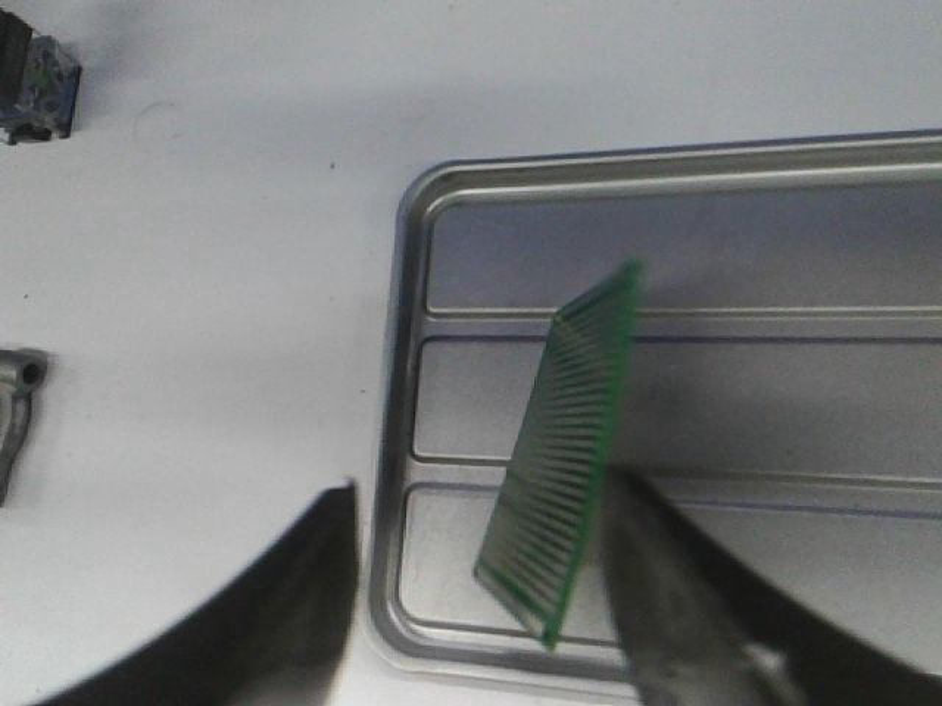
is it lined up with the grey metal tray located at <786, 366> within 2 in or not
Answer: Nope
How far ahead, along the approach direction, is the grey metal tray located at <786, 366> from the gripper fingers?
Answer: The grey metal tray located at <786, 366>: 8.5 cm.
